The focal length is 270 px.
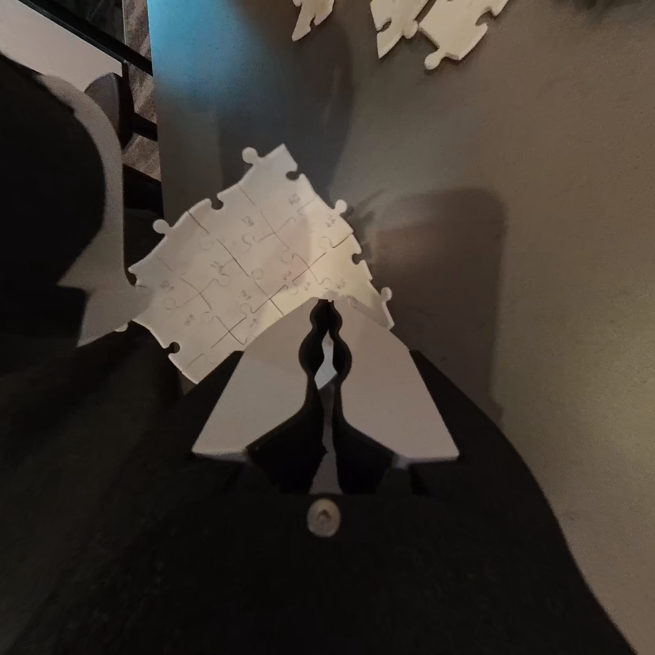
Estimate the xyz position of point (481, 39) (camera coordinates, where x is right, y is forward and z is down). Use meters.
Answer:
(0.057, 0.102, -0.107)

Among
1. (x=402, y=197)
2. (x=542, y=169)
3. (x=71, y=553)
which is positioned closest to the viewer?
(x=542, y=169)

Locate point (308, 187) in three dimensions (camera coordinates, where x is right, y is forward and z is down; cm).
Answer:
(-0.9, 12.9, -6.6)

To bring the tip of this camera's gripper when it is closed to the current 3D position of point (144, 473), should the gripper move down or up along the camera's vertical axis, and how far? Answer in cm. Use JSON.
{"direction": "down", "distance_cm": 4.2}

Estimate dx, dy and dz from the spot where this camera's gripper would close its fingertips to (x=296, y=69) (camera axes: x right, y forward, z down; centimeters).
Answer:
(-1.7, 1.5, -13.7)

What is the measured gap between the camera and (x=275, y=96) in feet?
0.554

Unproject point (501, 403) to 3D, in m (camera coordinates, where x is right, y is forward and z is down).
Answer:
(0.065, 0.103, 0.029)

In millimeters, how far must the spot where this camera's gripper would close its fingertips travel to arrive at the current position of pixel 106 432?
207

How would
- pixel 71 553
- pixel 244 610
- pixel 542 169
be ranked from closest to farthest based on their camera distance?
pixel 244 610 → pixel 542 169 → pixel 71 553

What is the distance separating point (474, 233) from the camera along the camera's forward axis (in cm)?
10.6

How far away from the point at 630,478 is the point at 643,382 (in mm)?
29

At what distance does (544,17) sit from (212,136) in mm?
207

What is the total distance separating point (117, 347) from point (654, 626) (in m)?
0.322

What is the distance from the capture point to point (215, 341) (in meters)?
0.138

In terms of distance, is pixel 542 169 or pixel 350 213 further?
pixel 350 213

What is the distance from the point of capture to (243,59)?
0.612ft

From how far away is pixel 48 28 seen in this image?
5.536ft

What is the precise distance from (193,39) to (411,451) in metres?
0.333

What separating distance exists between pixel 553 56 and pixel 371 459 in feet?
0.452

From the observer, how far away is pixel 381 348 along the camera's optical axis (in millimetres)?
97

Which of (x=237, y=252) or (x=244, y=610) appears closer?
(x=244, y=610)

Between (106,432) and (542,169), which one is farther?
(106,432)

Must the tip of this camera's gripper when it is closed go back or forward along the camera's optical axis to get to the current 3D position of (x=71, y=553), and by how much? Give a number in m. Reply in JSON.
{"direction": "forward", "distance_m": 0.039}

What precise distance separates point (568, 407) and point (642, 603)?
0.059m

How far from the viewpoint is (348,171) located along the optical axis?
139mm

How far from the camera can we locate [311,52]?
0.150 m

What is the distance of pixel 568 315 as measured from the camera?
9.0 centimetres
